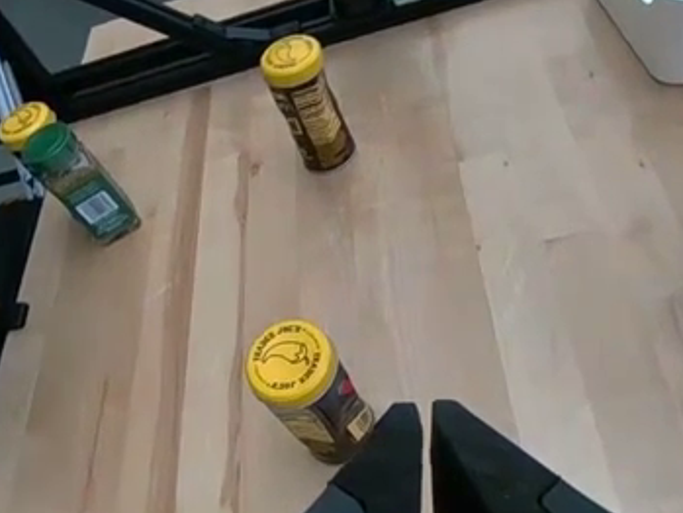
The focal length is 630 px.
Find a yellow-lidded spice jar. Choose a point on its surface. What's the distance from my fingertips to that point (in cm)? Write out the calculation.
Where the fingertips would meet: at (422, 426), depth ≈ 10.9 cm
Yellow-lidded spice jar: at (294, 371), depth ≈ 33.6 cm
Ahead = object depth − fingertip depth = 33.6 − 10.9 = 22.7 cm
Right of the fingertips ≈ -4.6 cm
Down from the fingertips ≈ 0.9 cm
Total distance = √(ahead² + right² + down²) = √(22.7² + (-4.6)² + 0.9²) = 23.2 cm
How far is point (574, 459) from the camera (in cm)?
37.7
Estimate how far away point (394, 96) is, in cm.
59.1
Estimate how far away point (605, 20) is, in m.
0.568
